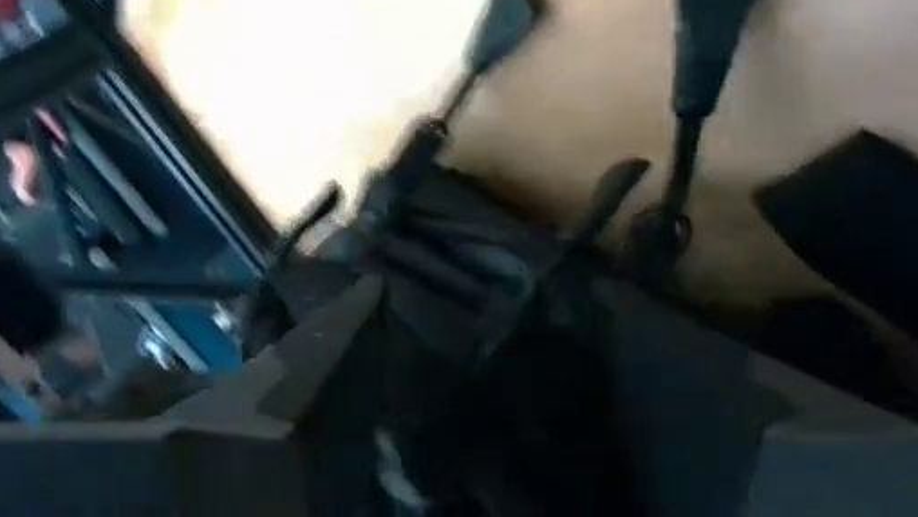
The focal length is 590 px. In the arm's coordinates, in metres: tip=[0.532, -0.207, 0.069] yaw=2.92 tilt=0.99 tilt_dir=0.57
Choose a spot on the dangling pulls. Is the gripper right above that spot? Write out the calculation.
Dangling pulls: at (716, 0)
Spot straight below the gripper: (683, 122)
Gap right in the image ≈ -0.003 m
Gap up in the image ≈ 0.035 m
Image right, in the arm's axes = (cos(yaw), sin(yaw)) = (cos(2.92), sin(2.92)) = (-0.976, 0.220)
Image up, in the arm's axes = (-sin(yaw), cos(yaw)) = (-0.220, -0.976)
Move = gap right * image right + gap up * image up = -0.003 * (-0.976, 0.220) + 0.035 * (-0.220, -0.976) = (-0.005, -0.035) m
Target = tip + move = (0.532, -0.207) + (-0.005, -0.035) = (0.527, -0.242) m
Distance to move = sqrt((-0.005)^2 + (-0.035)^2) = 0.035 m
Lined up (within 0.02 m)? 0.035 >= 0.02, so no
